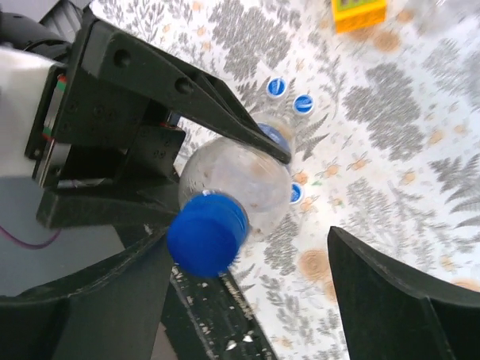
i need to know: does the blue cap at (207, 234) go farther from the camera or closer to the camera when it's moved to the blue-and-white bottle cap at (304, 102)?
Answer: Farther.
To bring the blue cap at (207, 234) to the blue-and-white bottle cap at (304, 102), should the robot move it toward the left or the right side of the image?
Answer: Right.
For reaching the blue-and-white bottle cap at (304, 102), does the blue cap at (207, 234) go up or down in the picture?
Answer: Up.
